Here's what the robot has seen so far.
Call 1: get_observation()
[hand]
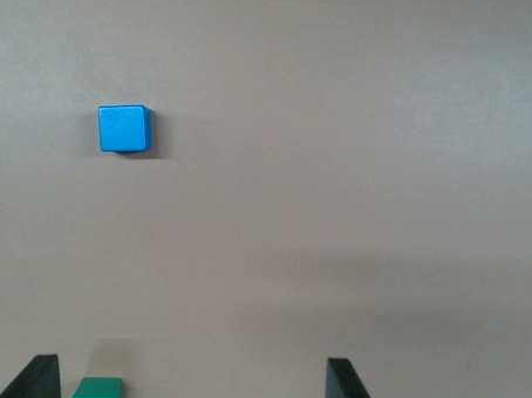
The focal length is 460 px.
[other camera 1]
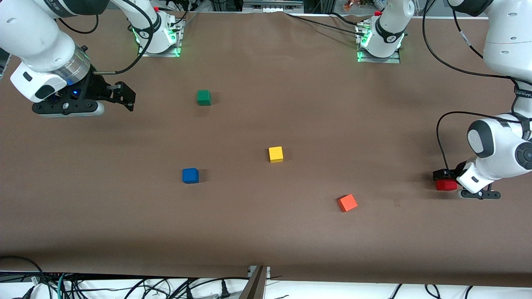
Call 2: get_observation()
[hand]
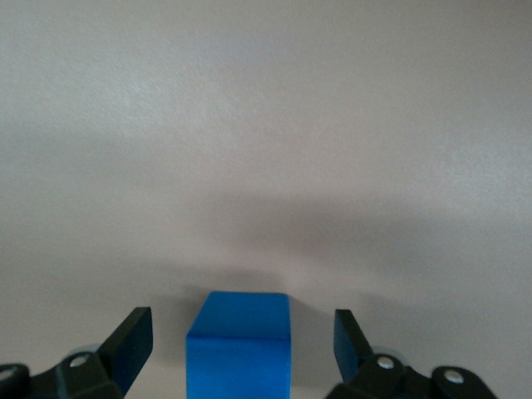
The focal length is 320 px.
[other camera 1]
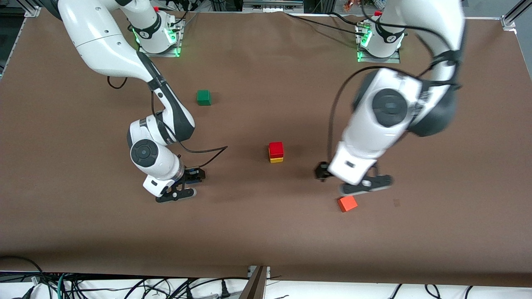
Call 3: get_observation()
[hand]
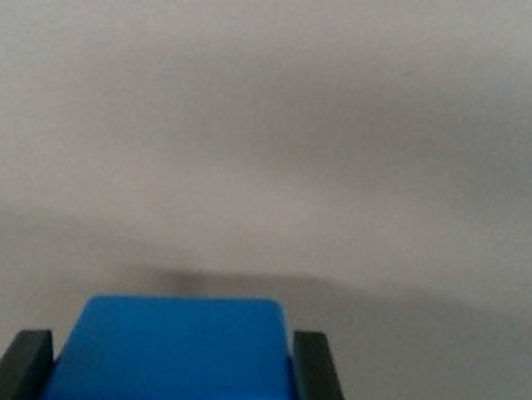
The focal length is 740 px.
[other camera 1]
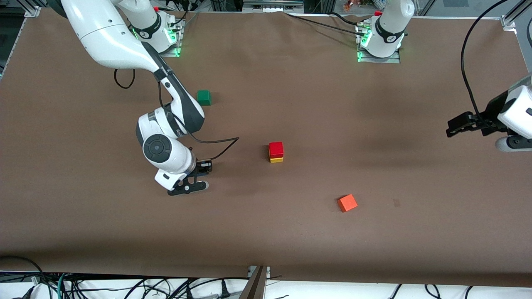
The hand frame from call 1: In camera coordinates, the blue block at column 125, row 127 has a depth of 0.48m.
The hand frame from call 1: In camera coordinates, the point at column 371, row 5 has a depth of 0.54m.
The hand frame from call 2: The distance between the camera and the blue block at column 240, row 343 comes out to 0.14m.
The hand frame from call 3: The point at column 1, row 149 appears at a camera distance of 0.21m.
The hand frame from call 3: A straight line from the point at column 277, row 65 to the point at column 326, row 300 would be 0.07m long.
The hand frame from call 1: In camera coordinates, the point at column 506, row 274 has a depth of 0.60m.
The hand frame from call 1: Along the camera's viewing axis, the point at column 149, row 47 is 0.52m out.
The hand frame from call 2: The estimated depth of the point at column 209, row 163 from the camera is 0.19m.
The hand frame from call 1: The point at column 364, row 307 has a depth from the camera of 0.59m.
